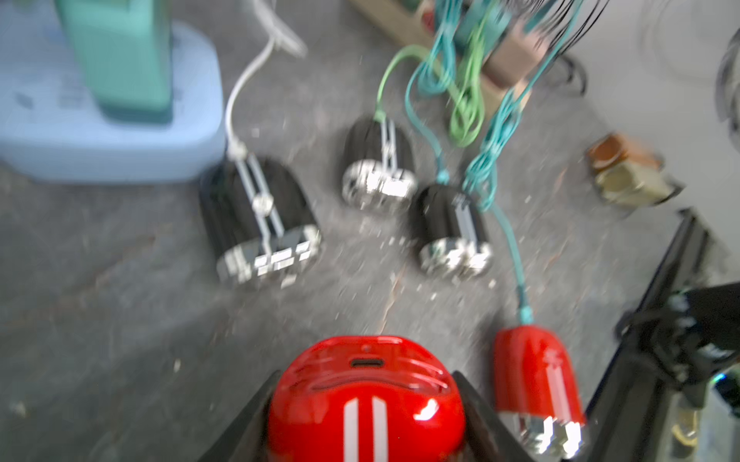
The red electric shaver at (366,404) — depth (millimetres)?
61 millimetres
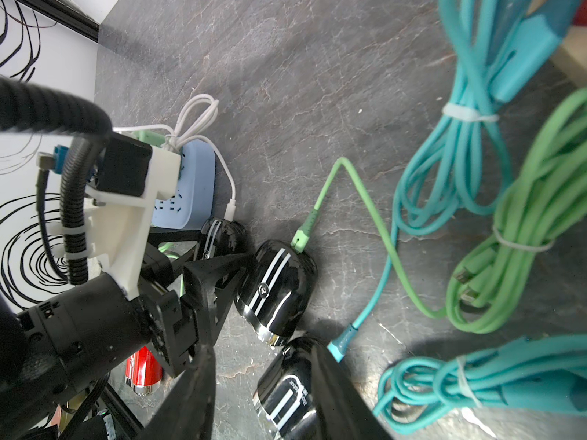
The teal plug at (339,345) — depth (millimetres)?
169 millimetres
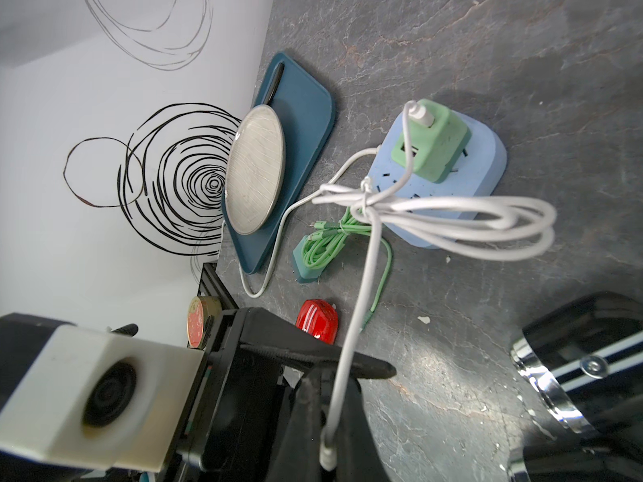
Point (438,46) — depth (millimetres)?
245 millimetres
